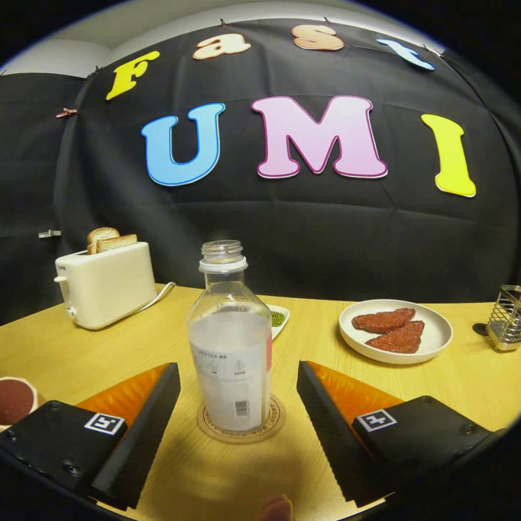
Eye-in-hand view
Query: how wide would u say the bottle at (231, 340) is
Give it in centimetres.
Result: 5.1 centimetres
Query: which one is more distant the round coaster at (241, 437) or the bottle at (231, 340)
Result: The round coaster
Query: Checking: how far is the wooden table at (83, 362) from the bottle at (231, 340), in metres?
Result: 0.325 metres
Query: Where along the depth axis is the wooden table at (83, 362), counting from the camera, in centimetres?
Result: 29.3 centimetres
